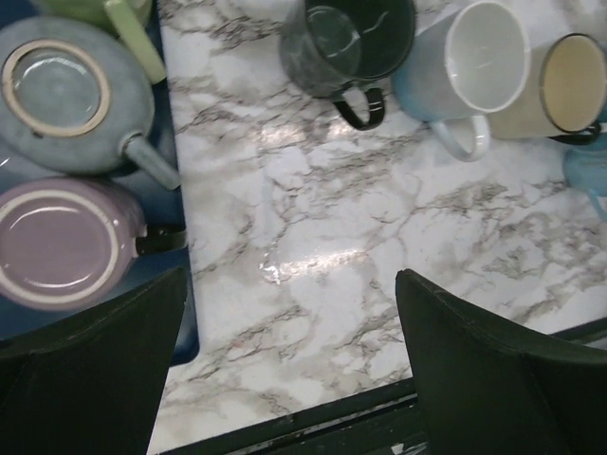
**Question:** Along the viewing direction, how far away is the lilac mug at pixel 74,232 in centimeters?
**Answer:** Depth: 22.6 cm.

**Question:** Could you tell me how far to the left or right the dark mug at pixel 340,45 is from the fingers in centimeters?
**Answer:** Maybe 3.8 cm right.

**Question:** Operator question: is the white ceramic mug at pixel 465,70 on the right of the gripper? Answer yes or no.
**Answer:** yes

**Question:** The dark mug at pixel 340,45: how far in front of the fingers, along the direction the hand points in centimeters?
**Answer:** 27.0 cm more.

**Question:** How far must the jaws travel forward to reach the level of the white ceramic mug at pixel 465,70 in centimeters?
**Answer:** 28.6 cm in the pointing direction.

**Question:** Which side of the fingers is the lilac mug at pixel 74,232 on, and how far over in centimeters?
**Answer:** Looks like 13.6 cm left.

